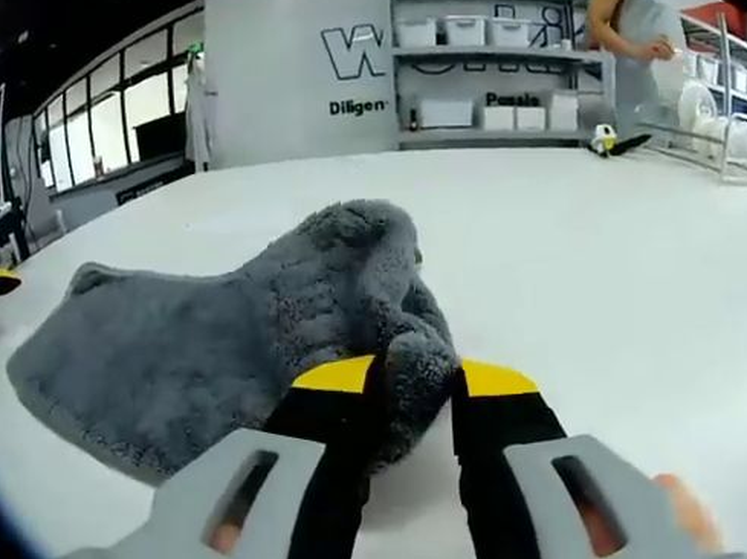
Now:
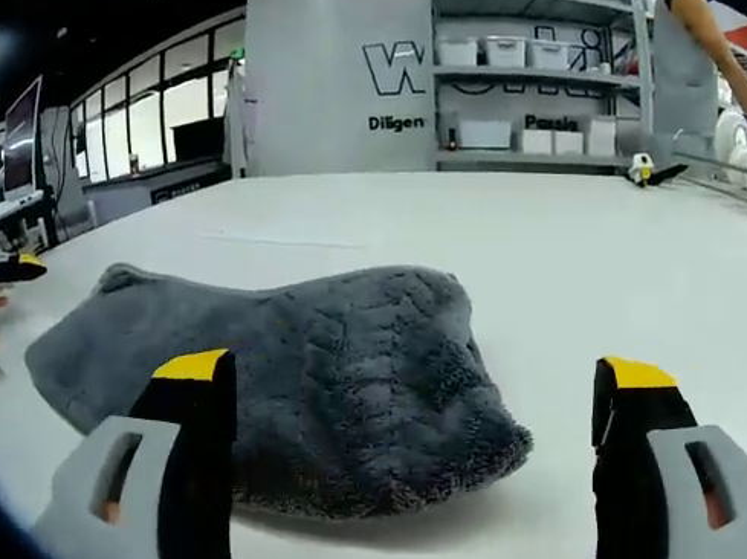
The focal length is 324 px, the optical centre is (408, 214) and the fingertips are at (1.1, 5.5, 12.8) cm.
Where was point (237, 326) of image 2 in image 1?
[206, 312]
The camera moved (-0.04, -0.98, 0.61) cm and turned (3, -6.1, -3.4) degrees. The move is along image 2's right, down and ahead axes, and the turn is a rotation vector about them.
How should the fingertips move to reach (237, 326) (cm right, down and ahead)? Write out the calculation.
Match in image 1: (206, 312)
Lens distortion: too large to triangulate
Depth by eye ~ 18.7 cm
Right of the camera ~ -11.6 cm
Down from the camera ~ 7.6 cm
Offset = (right, down, depth) - fingertips = (-11.6, 7.6, 18.7) - (1.1, 5.5, 12.8) = (-12.7, 2.1, 5.9) cm
Between the fingers? no
